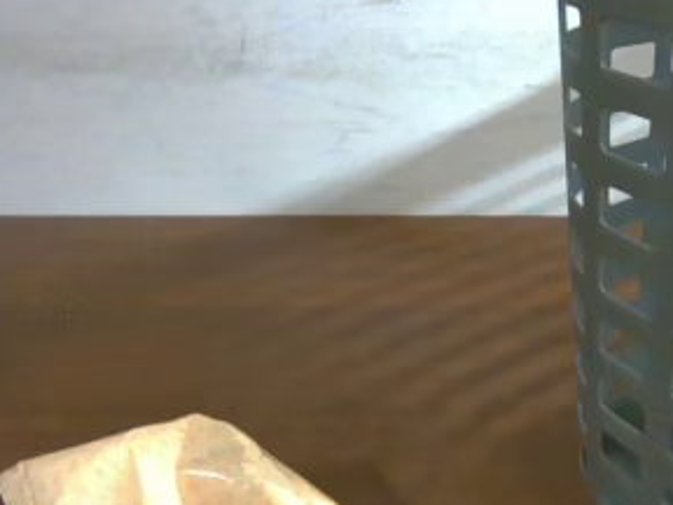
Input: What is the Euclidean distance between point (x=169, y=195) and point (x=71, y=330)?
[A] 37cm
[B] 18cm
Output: B
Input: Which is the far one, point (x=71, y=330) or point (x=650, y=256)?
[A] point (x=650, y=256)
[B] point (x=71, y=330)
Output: B
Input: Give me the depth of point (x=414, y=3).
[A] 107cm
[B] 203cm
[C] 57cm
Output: C
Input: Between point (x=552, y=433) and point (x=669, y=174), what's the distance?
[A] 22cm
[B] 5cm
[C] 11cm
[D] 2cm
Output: A
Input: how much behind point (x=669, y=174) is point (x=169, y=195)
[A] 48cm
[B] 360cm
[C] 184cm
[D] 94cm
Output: A
